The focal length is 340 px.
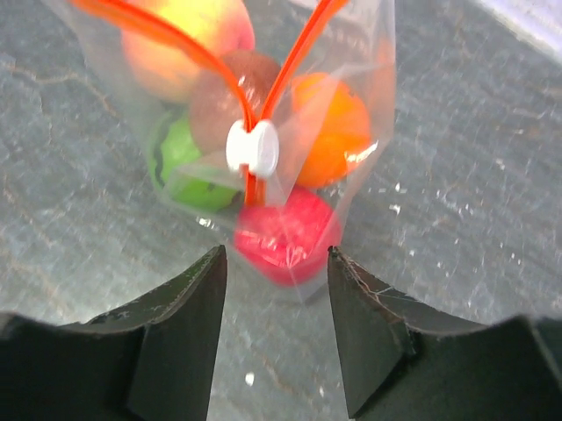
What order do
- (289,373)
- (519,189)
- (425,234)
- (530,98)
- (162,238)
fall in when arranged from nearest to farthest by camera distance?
1. (289,373)
2. (162,238)
3. (425,234)
4. (519,189)
5. (530,98)

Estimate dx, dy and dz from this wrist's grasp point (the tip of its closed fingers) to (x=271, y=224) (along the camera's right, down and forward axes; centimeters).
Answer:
(-0.4, -0.9, 7.8)

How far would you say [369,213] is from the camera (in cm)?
32.9

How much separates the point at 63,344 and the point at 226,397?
0.238 meters

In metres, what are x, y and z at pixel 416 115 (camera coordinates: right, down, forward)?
(0.156, -0.111, 0.392)

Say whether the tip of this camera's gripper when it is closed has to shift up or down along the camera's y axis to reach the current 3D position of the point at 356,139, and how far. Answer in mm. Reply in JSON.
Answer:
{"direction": "up", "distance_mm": 63}

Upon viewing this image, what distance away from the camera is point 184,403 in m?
0.084

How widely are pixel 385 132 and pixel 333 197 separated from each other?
0.349ft

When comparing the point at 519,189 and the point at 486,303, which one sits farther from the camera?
the point at 519,189

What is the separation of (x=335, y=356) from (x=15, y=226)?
29.0 cm

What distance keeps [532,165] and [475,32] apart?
22.2cm

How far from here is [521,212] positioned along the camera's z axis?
346mm

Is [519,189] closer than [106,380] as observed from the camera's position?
No

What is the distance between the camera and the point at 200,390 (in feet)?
0.328

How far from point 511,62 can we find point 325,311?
0.424 m

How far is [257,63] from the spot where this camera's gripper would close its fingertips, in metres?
0.097

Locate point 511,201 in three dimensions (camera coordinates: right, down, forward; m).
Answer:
(0.239, -0.011, 0.351)

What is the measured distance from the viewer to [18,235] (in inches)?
11.31

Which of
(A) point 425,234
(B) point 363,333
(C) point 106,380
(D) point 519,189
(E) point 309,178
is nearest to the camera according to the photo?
(C) point 106,380

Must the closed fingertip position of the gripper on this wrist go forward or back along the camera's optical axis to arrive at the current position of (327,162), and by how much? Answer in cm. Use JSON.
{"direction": "forward", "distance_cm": 6.8}

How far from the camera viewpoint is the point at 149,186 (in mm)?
319

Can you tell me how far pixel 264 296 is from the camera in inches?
11.17

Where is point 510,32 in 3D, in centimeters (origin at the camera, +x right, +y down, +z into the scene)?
(32.5, -25.3, 47.9)

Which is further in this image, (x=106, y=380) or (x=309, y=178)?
(x=309, y=178)

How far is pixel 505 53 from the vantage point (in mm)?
459

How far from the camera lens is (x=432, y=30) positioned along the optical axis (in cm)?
46.6

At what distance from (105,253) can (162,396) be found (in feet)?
0.818
